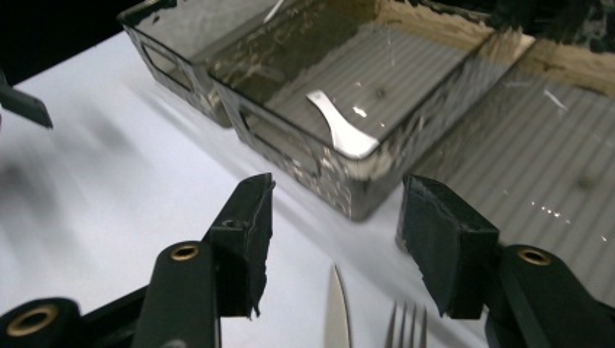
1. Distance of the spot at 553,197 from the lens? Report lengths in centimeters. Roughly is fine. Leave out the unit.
22
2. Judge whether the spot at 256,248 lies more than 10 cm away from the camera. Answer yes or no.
no
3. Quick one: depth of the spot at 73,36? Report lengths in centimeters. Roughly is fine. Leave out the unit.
48
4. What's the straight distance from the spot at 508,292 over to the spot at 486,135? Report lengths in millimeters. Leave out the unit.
234
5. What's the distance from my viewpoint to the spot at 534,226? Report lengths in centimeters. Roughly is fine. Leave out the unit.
21
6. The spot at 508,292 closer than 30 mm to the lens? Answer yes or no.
no
